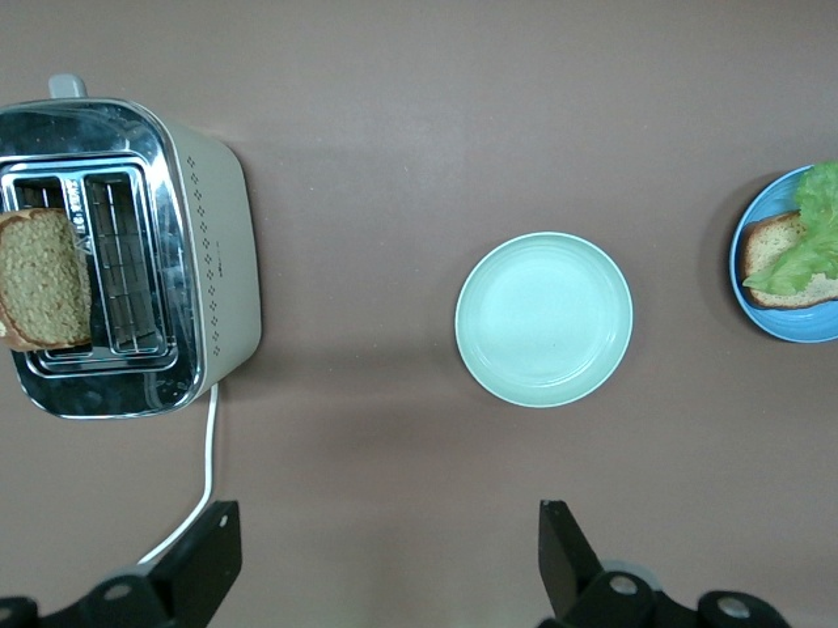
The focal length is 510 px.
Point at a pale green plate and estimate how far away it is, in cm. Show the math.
Position in the image: (542, 323)
Edge pixels: (456, 319), (631, 319)
Span in the image = 631 - 456 = 175 px
Real span ~ 19.8 cm
Depth = focal length * real span / span in the image = 510 * 19.8 / 175 = 57.7 cm
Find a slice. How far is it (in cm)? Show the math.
Position in the image: (45, 284)
Edge pixels: (45, 208), (45, 348)
Span in the image = 348 - 208 = 140 px
Real span ~ 10.7 cm
Depth = focal length * real span / span in the image = 510 * 10.7 / 140 = 39.0 cm
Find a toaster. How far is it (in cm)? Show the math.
Position in the image: (149, 190)
Edge pixels: (116, 100), (144, 415)
Span in the image = sqrt((144 - 116)**2 + (415 - 100)**2) = 316 px
Real span ~ 24.4 cm
Depth = focal length * real span / span in the image = 510 * 24.4 / 316 = 39.4 cm
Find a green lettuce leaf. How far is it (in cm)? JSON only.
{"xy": [813, 255], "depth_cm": 54.1}
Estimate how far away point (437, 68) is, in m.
0.540
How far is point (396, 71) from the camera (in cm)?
54.0
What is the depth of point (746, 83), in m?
0.545
